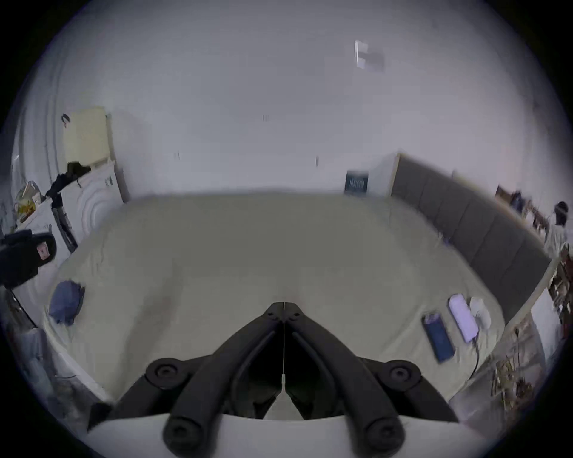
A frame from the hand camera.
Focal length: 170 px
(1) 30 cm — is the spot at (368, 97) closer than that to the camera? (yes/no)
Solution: no
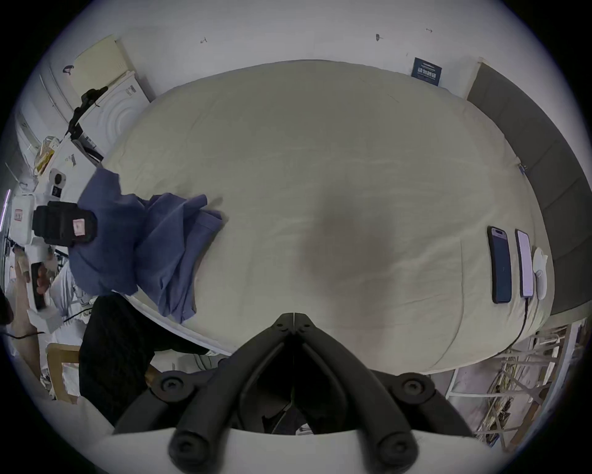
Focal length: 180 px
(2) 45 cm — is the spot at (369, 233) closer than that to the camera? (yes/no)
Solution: yes
